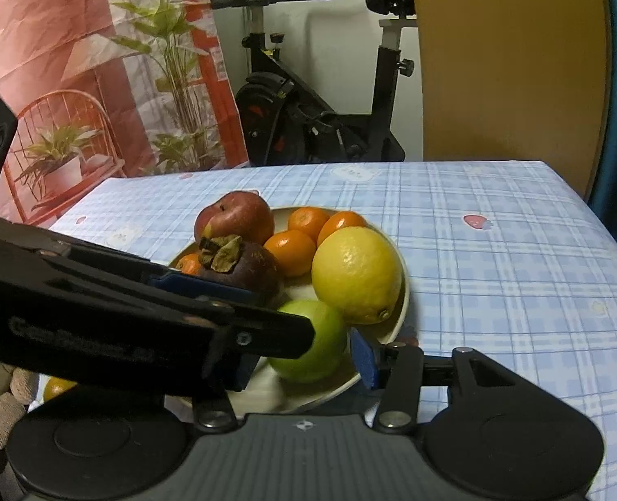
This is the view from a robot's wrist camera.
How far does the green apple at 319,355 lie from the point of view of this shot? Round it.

14 cm.

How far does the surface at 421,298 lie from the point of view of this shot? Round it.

20 cm.

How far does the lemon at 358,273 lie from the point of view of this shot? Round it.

16 cm.

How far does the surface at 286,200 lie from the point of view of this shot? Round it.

34 cm.

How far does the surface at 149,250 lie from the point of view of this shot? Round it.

31 cm.

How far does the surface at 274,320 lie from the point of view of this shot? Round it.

10 cm.

